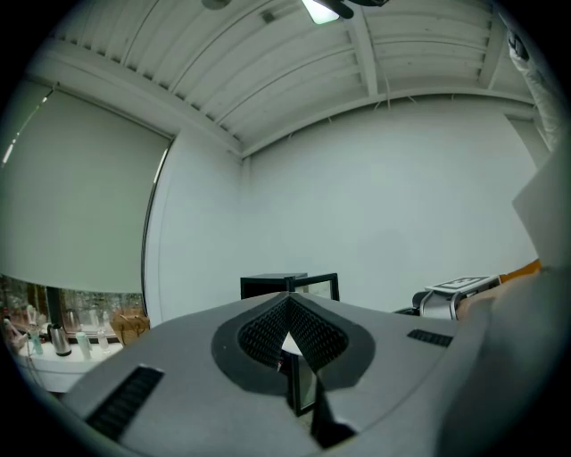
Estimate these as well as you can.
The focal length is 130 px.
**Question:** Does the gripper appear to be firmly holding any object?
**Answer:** No, it does not appear to be

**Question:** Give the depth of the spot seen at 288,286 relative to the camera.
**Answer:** about 0.69m

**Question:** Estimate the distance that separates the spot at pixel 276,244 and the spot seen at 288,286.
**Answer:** about 0.79m

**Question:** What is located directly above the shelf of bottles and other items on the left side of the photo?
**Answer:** A large pale window blind

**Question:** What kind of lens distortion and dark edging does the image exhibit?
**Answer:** Fisheye distortion with dark, rounded corners

